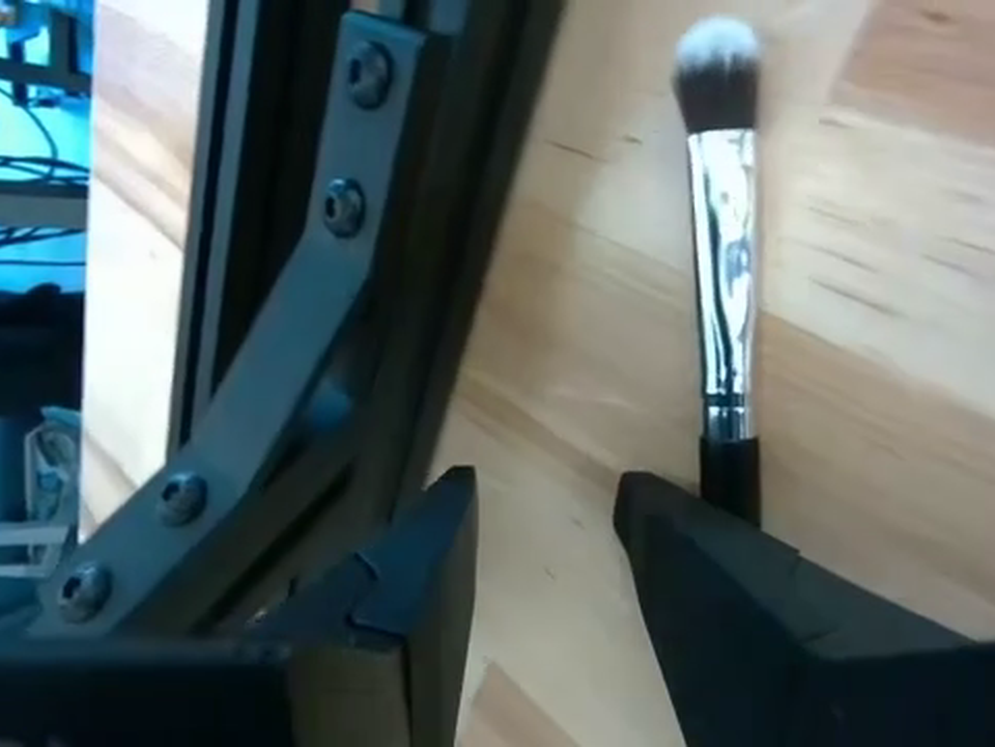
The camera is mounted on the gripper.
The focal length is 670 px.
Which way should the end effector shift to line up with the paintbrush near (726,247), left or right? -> With respect to the fingers, the paintbrush near (726,247) is located on the right.
